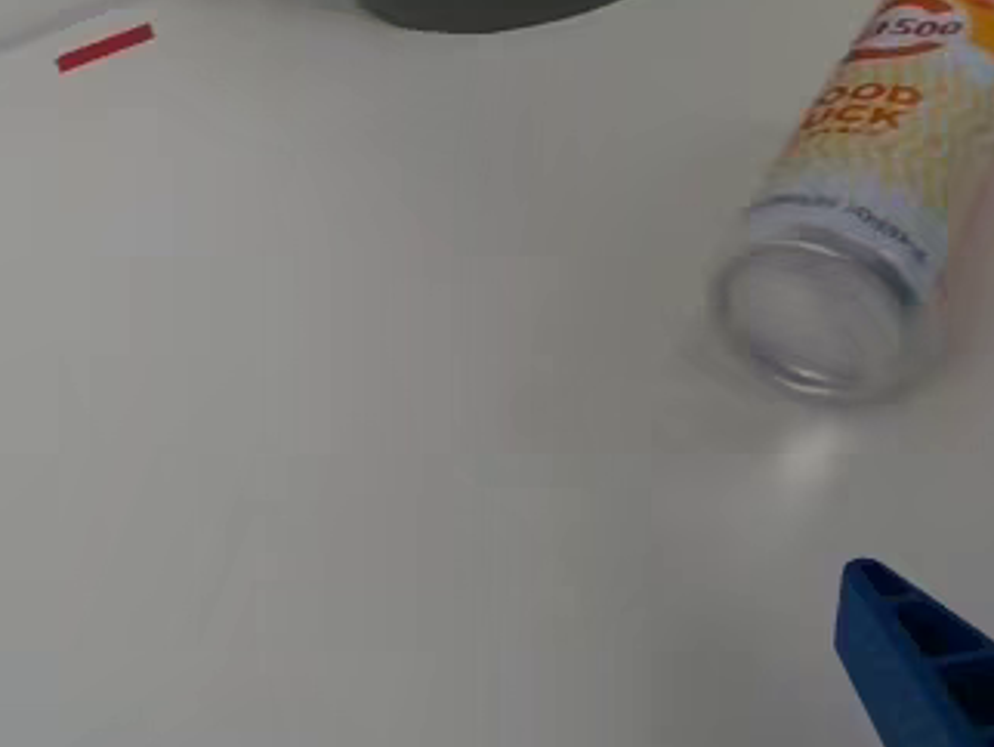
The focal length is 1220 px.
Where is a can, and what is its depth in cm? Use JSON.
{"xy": [850, 260], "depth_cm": 25.7}
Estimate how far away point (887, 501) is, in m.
0.257
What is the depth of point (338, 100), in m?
0.462
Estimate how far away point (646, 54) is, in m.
0.436
